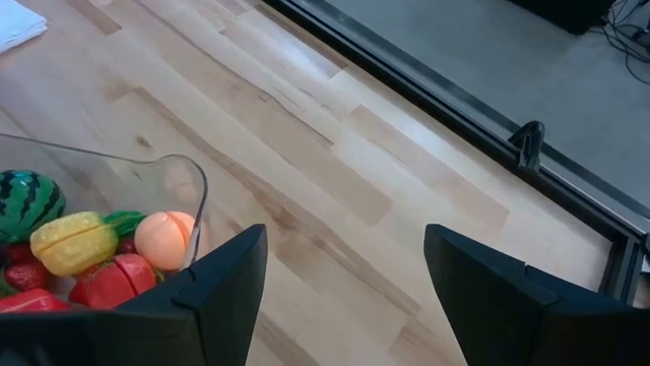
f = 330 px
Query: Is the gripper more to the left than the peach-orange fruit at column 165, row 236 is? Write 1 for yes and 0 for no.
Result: 0
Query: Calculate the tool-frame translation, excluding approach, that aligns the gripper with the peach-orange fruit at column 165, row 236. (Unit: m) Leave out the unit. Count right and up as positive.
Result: (-0.140, -0.080)
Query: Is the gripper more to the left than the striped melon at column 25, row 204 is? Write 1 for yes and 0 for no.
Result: 0
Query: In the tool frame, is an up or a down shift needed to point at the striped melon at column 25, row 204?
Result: down
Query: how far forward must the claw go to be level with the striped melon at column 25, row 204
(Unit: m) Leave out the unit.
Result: 0.138
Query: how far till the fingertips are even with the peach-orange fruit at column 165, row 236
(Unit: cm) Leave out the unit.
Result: 14.1
